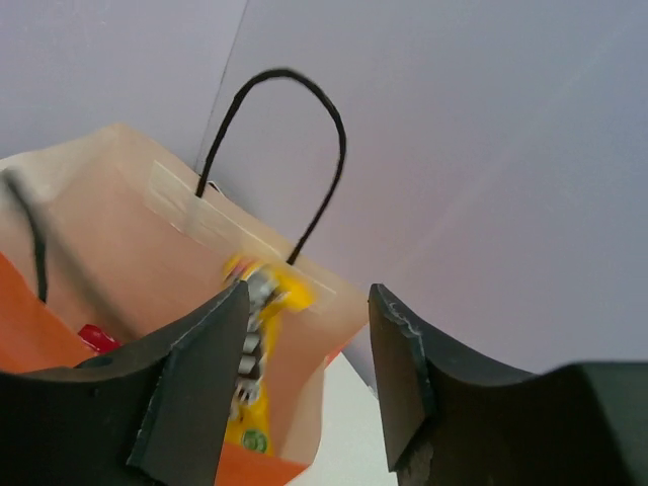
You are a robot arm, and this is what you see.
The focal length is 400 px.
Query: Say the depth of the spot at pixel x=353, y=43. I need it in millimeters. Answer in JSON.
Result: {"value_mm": 439}
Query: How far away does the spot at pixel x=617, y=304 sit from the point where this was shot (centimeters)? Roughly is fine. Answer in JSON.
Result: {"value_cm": 33}
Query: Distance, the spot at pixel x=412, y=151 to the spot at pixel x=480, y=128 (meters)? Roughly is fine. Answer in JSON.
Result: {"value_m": 0.08}
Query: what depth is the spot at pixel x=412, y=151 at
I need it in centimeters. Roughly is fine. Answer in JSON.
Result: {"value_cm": 43}
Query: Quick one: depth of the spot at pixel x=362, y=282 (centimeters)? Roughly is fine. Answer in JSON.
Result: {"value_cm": 52}
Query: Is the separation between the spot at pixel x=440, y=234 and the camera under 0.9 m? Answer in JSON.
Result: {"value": true}
